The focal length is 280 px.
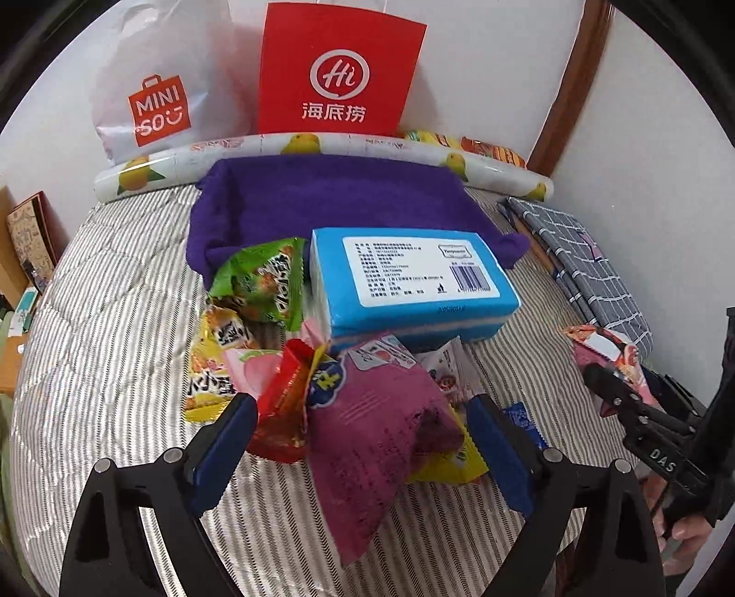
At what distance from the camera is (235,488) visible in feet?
0.46

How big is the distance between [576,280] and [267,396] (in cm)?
38.9

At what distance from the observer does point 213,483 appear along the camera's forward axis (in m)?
0.07

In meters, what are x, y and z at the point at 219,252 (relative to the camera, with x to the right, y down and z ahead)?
(-0.113, -0.052, 0.199)

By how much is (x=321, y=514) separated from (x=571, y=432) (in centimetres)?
23.8

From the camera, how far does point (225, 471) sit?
75mm

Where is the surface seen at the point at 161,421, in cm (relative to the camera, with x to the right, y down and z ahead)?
(-14.0, 7.2, 15.0)

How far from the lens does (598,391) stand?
0.14m

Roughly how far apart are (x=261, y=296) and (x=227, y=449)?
117mm

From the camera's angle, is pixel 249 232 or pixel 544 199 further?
pixel 544 199

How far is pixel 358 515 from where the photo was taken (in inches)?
3.50

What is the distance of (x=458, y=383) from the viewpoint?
18.8 cm

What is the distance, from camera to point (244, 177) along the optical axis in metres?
0.31

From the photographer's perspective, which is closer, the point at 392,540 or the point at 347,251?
the point at 392,540

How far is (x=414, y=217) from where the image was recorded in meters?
0.34

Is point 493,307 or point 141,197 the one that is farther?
point 141,197

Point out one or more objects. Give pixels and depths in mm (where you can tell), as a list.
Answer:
- green packet [262, 280]: 178 mm
- magenta pouch [377, 427]: 102 mm
- red packet [285, 413]: 131 mm
- white Miniso bag [161, 106]
- purple towel [331, 198]: 334 mm
- red paper bag [340, 69]

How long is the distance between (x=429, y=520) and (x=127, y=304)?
1.002ft
